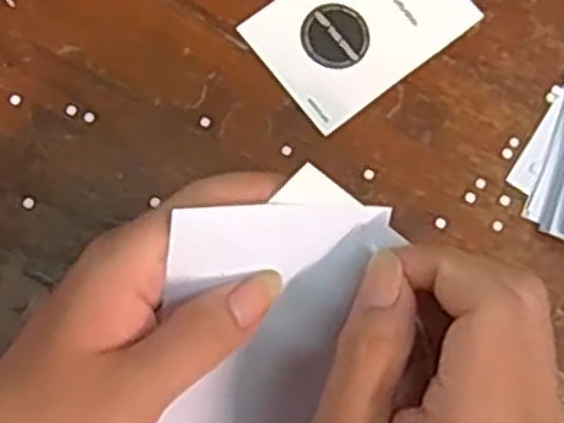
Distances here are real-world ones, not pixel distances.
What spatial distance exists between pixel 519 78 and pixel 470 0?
0.04 m

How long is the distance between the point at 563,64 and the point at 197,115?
160 millimetres

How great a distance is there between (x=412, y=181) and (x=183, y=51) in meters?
0.11

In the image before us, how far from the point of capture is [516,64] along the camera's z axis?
0.38 metres

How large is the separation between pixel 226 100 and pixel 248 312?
0.375ft

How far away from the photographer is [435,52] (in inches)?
14.82

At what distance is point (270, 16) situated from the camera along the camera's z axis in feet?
1.21

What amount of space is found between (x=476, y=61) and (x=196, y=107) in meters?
0.12

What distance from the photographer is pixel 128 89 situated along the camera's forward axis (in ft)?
1.16

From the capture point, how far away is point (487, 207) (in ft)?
1.21

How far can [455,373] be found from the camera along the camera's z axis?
246mm

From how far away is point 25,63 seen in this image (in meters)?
0.35

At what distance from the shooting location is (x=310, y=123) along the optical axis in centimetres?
36.2

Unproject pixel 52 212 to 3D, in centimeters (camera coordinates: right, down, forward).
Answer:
(-9.3, 0.1, 34.2)

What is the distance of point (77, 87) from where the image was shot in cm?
35.0

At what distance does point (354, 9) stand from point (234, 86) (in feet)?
0.21

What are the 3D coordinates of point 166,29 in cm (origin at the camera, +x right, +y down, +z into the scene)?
(-5.0, -7.8, 36.1)

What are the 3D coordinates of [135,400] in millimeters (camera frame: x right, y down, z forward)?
(-46, 59, 267)
